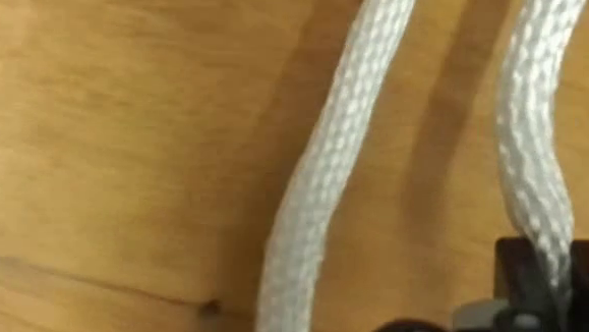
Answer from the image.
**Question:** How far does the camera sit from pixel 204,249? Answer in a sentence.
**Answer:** From the viewpoint of this photo, pixel 204,249 is 21.0 centimeters away.

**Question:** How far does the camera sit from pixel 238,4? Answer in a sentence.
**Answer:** From the viewpoint of this photo, pixel 238,4 is 20.4 centimeters away.

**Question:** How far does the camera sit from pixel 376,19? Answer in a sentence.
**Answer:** From the viewpoint of this photo, pixel 376,19 is 19.5 centimeters away.

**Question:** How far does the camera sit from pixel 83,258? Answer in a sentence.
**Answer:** From the viewpoint of this photo, pixel 83,258 is 20.3 centimeters away.

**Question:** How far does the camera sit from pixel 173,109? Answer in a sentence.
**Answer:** From the viewpoint of this photo, pixel 173,109 is 20.4 centimeters away.

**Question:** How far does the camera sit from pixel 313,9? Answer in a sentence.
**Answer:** From the viewpoint of this photo, pixel 313,9 is 20.9 centimeters away.

